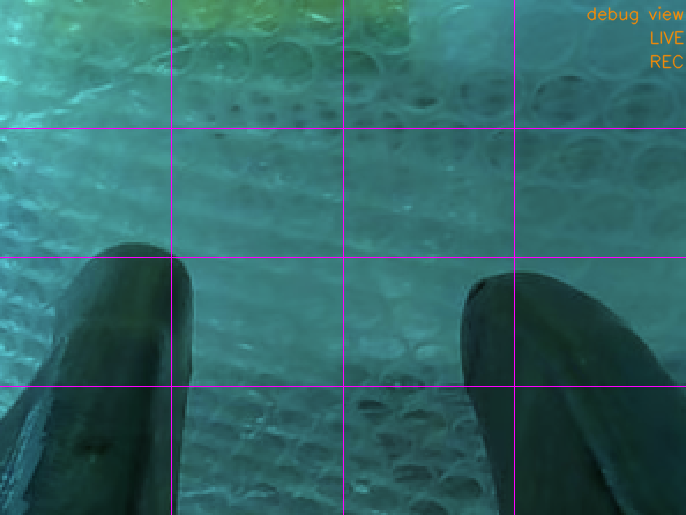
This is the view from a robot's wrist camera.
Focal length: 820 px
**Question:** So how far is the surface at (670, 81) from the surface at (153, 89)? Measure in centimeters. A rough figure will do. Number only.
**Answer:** 8

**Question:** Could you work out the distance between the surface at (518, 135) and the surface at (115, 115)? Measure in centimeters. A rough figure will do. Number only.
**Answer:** 7

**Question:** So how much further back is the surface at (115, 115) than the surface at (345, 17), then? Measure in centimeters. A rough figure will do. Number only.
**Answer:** 2

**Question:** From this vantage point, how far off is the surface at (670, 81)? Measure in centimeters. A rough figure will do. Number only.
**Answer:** 11

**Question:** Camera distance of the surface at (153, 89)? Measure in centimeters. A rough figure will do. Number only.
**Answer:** 13

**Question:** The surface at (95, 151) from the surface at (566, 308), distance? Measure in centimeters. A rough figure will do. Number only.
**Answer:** 9

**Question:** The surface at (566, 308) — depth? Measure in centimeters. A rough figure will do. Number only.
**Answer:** 9

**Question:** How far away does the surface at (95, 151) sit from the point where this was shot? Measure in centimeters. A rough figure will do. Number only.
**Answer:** 14

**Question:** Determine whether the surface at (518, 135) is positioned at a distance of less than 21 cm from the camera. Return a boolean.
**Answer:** True

